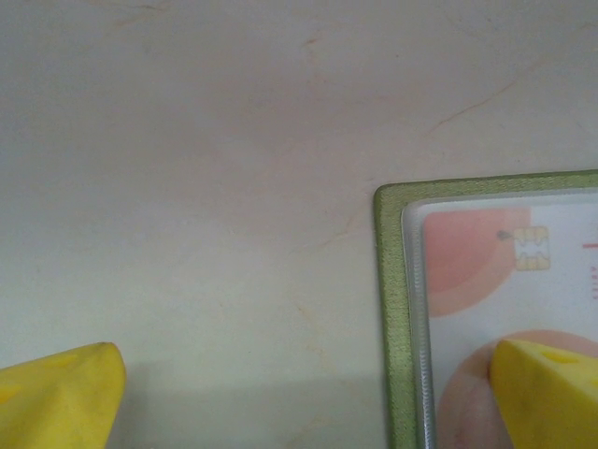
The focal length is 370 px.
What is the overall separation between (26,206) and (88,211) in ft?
0.066

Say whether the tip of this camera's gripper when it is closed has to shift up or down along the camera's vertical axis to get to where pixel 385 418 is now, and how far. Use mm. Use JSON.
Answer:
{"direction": "down", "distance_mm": 19}

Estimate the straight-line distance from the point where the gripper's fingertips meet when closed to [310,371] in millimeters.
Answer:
12

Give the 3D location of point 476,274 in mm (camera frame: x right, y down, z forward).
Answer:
(47, 14, 98)

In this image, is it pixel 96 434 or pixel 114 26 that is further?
pixel 114 26

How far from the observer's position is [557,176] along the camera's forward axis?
100 mm

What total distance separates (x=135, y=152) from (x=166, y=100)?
0.71 inches

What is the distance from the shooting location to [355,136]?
0.106 m

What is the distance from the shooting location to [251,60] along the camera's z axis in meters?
0.109

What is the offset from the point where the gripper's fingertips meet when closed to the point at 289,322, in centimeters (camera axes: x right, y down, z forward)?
(-0.5, -0.7, 1.1)

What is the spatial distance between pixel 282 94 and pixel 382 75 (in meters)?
0.030

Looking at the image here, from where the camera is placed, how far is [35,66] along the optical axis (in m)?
0.113

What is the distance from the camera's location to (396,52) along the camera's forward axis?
0.106 meters

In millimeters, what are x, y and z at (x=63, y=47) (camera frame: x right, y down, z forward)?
(-74, -55, 113)

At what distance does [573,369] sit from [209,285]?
8.8 centimetres

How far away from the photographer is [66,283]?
110mm

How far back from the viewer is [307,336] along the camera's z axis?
104 millimetres

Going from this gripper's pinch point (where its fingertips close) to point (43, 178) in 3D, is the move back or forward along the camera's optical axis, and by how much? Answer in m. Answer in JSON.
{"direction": "forward", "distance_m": 0.018}

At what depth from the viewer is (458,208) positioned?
0.102 m

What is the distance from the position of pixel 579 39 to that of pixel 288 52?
0.271 feet

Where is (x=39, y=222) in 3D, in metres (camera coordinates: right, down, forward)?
(-0.079, -0.001, 0.111)

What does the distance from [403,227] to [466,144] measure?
30 millimetres

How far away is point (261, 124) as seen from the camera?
0.354 feet
